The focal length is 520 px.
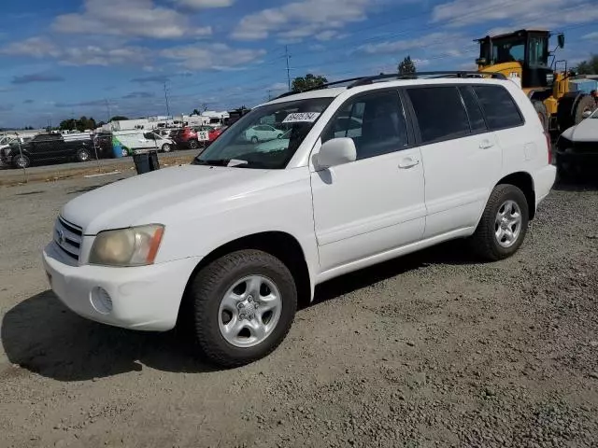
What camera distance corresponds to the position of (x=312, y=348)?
3719 mm

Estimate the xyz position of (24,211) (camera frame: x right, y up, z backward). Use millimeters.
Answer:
(-5595, 257, -10711)

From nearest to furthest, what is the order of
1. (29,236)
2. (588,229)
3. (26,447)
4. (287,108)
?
(26,447)
(287,108)
(588,229)
(29,236)

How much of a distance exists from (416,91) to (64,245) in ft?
10.2

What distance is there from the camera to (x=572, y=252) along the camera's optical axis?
537cm

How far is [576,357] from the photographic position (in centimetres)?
331

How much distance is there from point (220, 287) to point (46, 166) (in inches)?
1097

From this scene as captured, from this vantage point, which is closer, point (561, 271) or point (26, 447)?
point (26, 447)

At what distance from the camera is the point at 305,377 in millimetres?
3344

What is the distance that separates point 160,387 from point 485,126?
367 cm

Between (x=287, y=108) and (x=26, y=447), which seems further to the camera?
(x=287, y=108)

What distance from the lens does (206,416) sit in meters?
2.99

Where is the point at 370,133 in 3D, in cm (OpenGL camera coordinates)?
(57, 73, -420)

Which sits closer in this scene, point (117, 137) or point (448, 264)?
point (448, 264)

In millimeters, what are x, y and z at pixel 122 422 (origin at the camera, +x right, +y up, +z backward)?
(-1008, -1137, -3006)

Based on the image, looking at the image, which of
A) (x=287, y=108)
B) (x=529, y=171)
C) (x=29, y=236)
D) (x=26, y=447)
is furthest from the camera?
(x=29, y=236)

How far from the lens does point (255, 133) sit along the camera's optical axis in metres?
4.49

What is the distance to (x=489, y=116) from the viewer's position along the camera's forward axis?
504 cm

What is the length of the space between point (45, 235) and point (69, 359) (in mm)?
4674

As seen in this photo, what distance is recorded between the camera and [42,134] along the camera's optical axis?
31.4 meters

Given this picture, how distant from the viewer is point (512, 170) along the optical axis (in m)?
5.08

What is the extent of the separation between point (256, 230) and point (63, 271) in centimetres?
126

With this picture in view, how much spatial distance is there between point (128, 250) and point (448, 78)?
3.40 m
